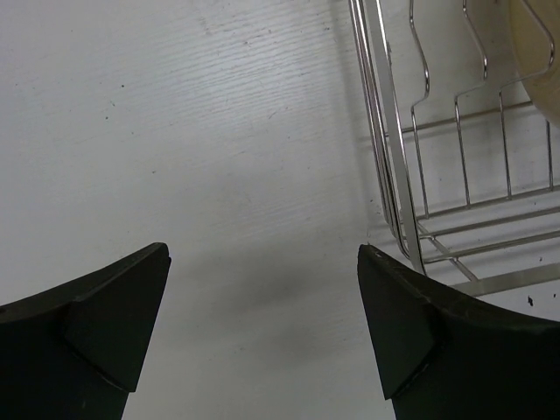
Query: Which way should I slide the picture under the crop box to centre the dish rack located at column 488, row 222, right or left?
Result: left
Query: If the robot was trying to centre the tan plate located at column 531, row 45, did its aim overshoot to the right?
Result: no
